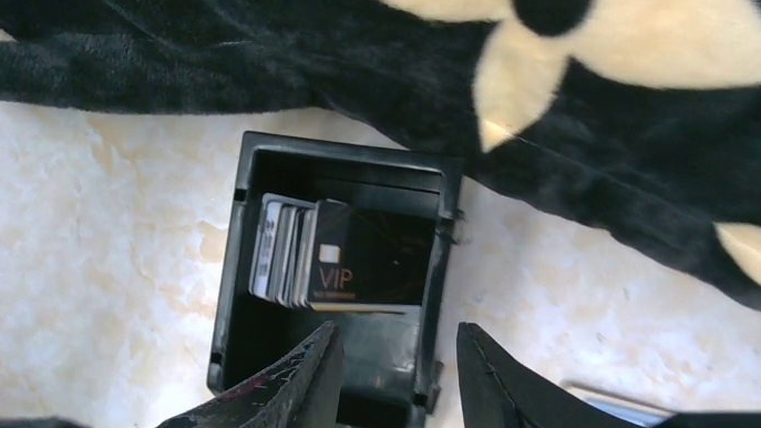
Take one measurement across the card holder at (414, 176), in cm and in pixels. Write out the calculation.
True size ≈ 11.9 cm
Edges: (221, 281), (438, 312)
Apparent size = √((438 - 221)² + (312 - 281)²) = 219 px
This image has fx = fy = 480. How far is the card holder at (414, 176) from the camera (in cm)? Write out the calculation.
Distance from the camera = focal length × true size / apparent size = 480 × 11.9 / 219 = 26.1 cm
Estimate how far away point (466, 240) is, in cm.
31.6
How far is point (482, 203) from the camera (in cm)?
31.4
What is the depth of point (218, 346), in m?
0.26
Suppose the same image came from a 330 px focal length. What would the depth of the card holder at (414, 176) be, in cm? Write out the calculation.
Distance from the camera = focal length × true size / apparent size = 330 × 11.9 / 219 = 17.9 cm
